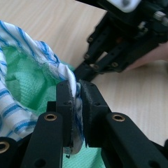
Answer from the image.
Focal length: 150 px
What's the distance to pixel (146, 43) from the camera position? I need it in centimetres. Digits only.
15.7

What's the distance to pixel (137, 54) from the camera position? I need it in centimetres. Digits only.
16.6

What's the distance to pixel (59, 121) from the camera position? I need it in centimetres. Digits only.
6.6

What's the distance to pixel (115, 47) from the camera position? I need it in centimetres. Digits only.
17.7

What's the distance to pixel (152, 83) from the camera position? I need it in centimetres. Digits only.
27.1

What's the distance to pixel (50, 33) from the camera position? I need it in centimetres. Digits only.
28.0

